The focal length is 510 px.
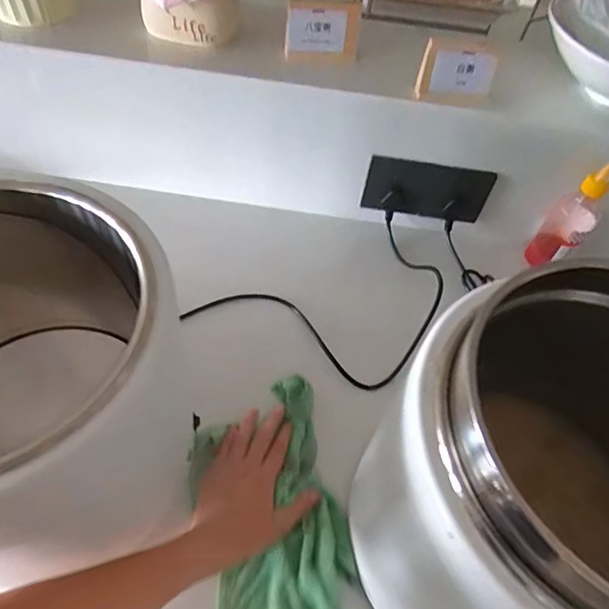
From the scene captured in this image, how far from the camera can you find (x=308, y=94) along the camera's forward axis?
2.132 feet

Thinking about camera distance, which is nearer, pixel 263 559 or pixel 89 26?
pixel 263 559

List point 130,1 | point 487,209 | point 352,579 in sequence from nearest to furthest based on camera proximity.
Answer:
1. point 352,579
2. point 130,1
3. point 487,209

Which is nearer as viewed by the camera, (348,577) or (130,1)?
(348,577)

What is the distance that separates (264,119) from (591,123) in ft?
1.436

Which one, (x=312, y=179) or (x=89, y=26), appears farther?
(x=312, y=179)

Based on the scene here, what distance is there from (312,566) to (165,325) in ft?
1.075

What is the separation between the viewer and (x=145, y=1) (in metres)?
0.592

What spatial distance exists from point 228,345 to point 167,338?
0.076m

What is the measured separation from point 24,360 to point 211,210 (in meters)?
0.382

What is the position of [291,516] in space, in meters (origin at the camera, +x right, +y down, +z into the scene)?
(-0.013, 0.204, 0.496)

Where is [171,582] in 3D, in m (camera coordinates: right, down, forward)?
(-0.106, 0.223, 0.411)

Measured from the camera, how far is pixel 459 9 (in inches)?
40.31

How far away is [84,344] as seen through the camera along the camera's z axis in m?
0.556

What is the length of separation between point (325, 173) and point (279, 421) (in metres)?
0.392

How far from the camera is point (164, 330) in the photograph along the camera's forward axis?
64.1 centimetres

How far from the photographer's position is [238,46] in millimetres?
674

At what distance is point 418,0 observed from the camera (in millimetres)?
959

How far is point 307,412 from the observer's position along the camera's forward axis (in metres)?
0.580

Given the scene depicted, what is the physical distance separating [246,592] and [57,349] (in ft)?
1.028

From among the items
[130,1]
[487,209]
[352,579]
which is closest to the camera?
[352,579]

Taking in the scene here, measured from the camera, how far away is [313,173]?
2.542 ft

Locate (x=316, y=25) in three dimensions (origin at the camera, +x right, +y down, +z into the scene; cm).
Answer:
(1.6, -35.1, 63.9)
